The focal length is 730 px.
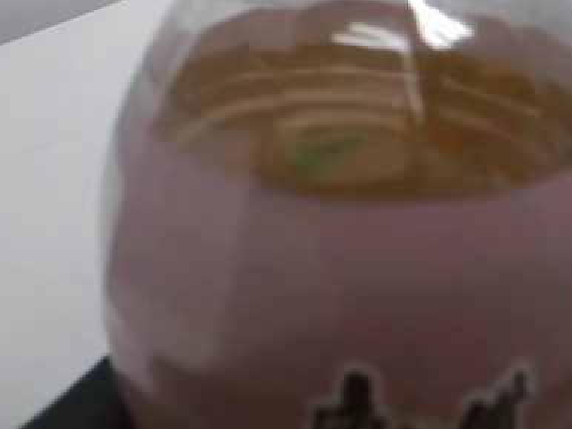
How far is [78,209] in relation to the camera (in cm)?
34.3

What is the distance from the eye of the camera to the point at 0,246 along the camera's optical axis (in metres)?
0.32

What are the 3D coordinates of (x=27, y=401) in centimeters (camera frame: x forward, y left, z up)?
(25.2, 8.2, -5.9)

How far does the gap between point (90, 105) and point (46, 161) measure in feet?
0.22

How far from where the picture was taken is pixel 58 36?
0.51 meters

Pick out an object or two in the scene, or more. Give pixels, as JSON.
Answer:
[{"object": "bottle", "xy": [374, 256]}]

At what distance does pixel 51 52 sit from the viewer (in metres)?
0.48

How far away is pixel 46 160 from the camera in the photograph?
37.7cm

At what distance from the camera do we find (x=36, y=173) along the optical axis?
14.39 inches

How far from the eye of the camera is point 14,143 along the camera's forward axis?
0.39m

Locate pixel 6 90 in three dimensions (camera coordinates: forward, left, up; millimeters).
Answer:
(434, 160, 72)

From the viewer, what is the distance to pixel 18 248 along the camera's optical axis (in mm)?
317
